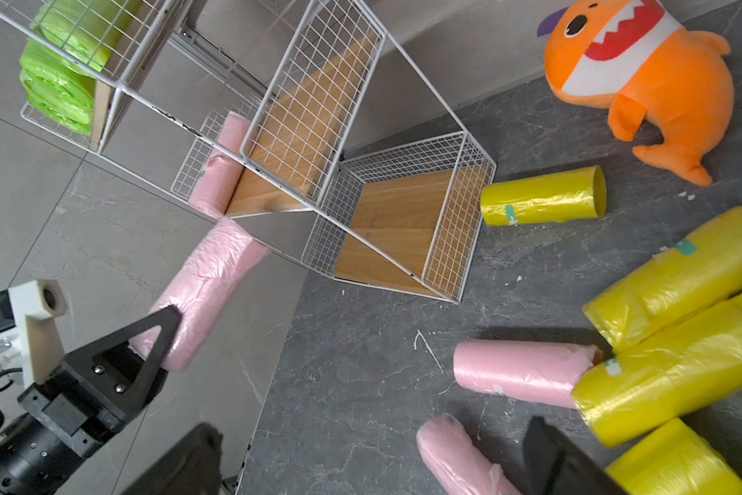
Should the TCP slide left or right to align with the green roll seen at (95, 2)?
left

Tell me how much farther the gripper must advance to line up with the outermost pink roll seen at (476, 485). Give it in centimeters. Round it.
about 13 centimeters

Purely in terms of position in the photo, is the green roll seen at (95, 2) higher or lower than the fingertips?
higher

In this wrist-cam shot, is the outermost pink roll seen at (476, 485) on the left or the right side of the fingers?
right

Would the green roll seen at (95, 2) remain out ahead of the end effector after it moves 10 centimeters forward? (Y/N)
Y

